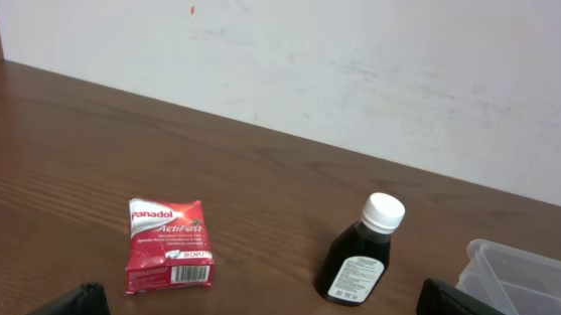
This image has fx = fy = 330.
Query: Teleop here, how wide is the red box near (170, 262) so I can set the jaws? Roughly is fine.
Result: 6 cm.
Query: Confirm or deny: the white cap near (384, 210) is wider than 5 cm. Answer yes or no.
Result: No.
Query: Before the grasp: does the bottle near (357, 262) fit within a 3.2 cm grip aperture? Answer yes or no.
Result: No.
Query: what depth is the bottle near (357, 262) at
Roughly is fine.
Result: 28 cm.
